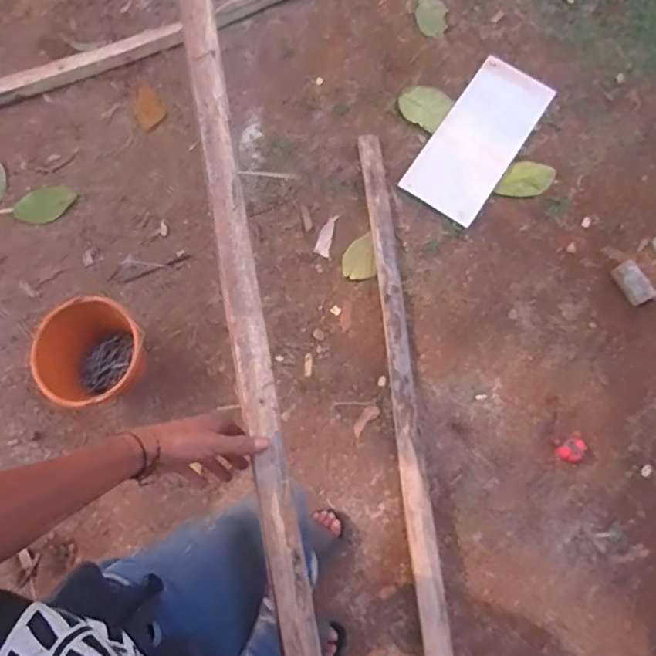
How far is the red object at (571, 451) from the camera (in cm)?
132.8
